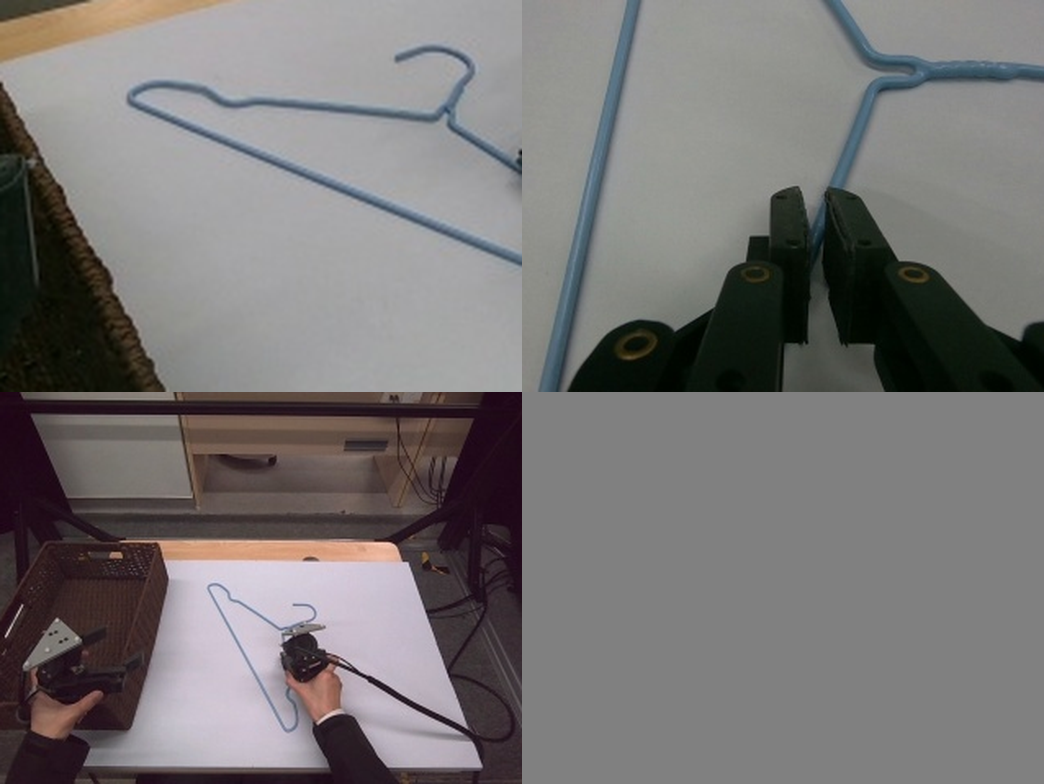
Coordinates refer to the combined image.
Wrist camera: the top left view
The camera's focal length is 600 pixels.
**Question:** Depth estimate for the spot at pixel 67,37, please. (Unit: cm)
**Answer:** Depth: 49.5 cm.

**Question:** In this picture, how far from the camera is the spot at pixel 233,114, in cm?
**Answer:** I'd say 40.9 cm.

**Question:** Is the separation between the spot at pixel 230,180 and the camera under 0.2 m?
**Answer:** No

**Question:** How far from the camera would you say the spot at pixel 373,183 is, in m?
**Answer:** Its depth is about 0.372 m.

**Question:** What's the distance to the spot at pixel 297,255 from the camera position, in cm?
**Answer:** Its depth is about 32.8 cm.

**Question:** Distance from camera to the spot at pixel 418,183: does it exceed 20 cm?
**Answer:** Yes

